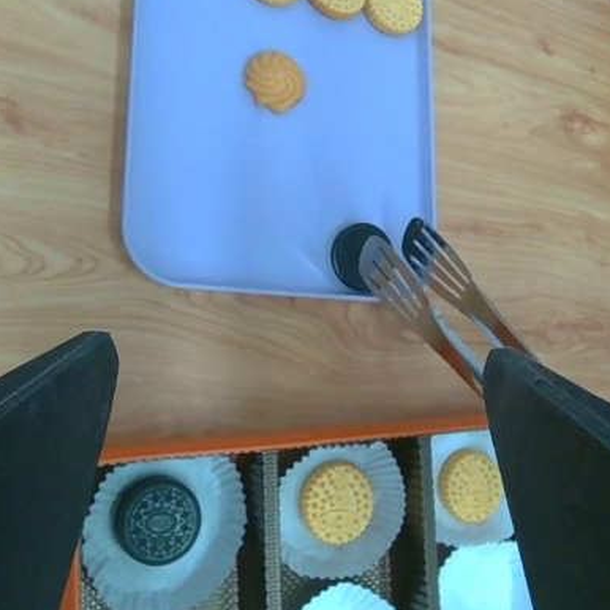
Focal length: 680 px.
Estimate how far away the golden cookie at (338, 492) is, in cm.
40.6
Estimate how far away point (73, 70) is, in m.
0.399
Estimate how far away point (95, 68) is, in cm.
40.5
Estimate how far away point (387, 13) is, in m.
0.496
